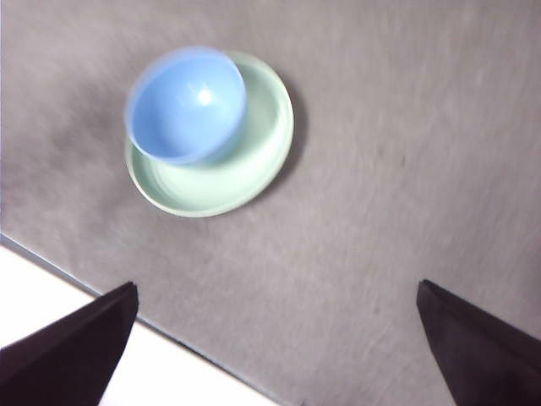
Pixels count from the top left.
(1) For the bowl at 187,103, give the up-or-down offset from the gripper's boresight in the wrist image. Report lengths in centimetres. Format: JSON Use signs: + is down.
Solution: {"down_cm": -1.6}
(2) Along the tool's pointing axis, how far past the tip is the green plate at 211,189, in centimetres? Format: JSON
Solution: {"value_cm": 29.7}
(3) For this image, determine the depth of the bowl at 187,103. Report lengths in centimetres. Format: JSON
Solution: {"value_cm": 45.8}
